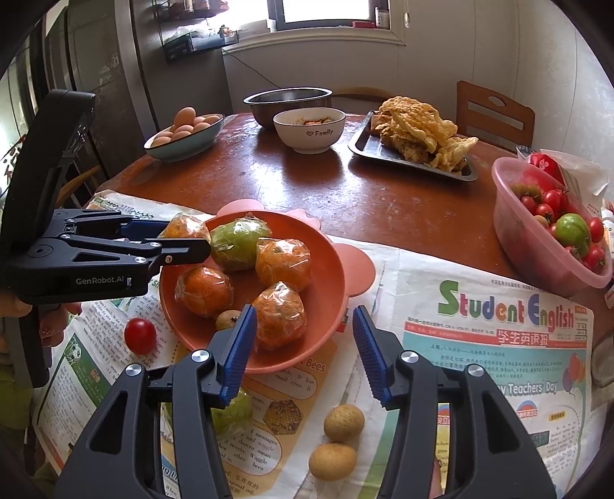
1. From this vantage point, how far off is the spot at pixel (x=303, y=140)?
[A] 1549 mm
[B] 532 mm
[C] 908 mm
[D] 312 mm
D
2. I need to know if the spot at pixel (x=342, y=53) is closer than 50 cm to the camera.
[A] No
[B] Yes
A
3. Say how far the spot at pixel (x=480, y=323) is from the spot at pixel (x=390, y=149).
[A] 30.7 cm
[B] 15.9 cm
A
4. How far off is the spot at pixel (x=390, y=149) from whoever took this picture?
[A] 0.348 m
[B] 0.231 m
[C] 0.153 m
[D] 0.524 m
A
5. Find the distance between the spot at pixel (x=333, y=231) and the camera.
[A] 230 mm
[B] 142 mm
A
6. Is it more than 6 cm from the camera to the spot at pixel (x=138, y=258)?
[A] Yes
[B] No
A
